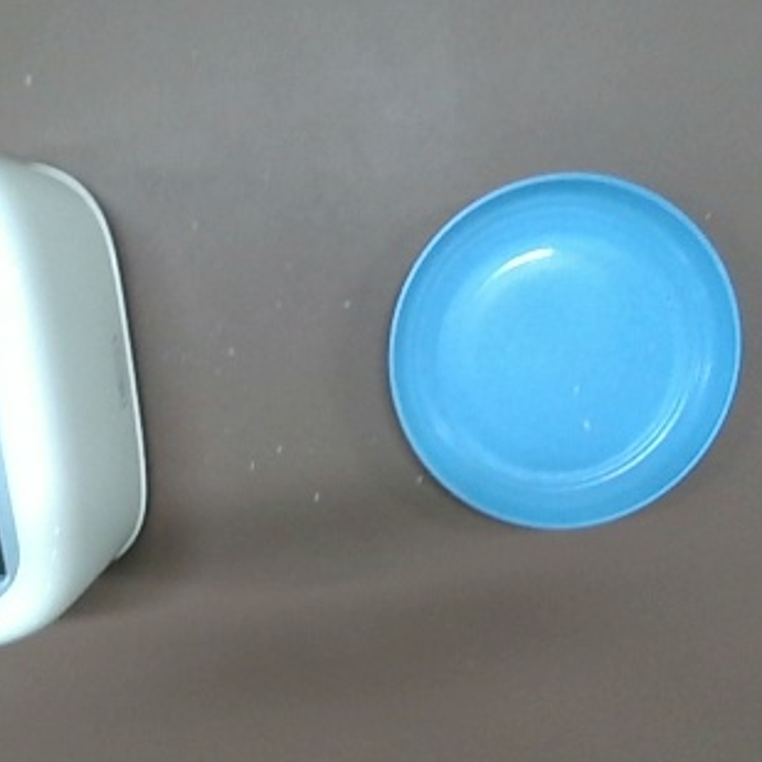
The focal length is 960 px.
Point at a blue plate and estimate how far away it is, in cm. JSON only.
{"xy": [565, 353], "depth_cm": 55.2}
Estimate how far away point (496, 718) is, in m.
0.61
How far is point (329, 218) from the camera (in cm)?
54.5
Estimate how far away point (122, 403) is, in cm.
52.2
